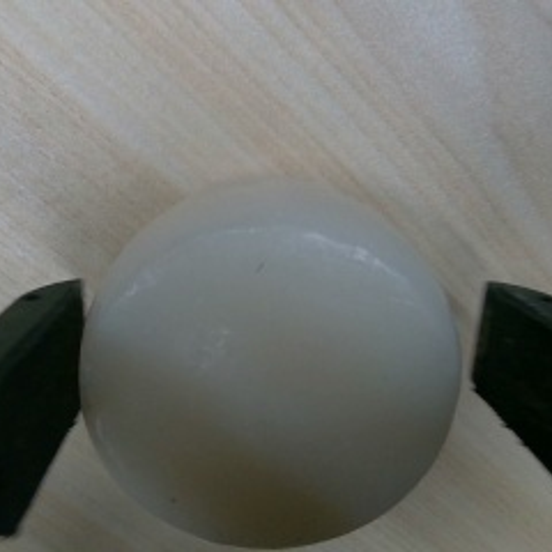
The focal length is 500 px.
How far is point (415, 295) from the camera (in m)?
0.076
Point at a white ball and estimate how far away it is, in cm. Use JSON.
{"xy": [270, 362], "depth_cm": 7.6}
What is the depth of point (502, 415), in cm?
8.9
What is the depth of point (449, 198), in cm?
10.9
